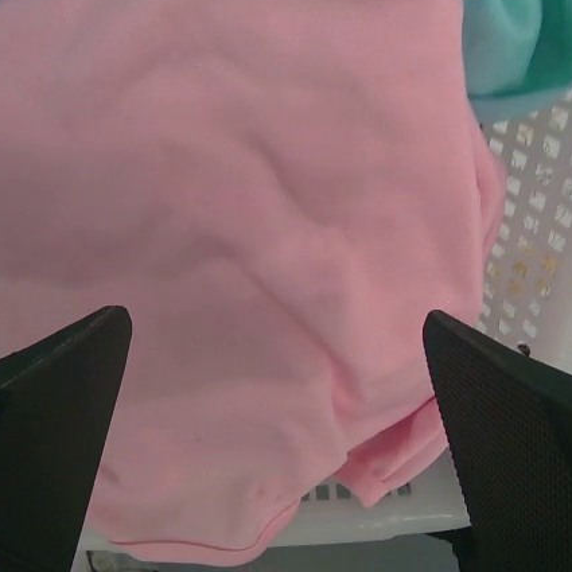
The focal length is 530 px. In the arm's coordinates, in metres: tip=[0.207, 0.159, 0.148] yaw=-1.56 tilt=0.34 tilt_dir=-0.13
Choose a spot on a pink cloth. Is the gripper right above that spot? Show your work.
Pink cloth: pixel (209, 131)
Spot straight below the gripper: (268, 254)
Gap right in the image ≈ -0.018 m
Gap up in the image ≈ 0.041 m
Image right, in the arm's axes = (cos(yaw), sin(yaw)) = (cos(-1.56), sin(-1.56)) = (0.011, -1.000)
Image up, in the arm's axes = (-sin(yaw), cos(yaw)) = (1.000, 0.011)
Move = gap right × image right + gap up × image up = -0.018 × (0.011, -1.000) + 0.041 × (1.000, 0.011) = (0.041, 0.018) m
Target = tip + move = (0.207, 0.159) + (0.041, 0.018) = (0.248, 0.177) m
Length of the move = √(0.041² + 0.018²) = 0.045 m
Lined up (within 0.02 m)? 0.045 ≥ 0.02, so no
